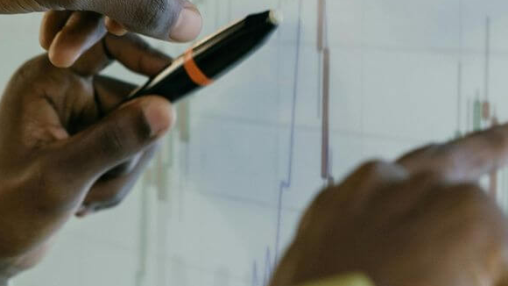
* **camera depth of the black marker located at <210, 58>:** 59.6 centimeters
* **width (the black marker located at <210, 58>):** 1.8 centimeters
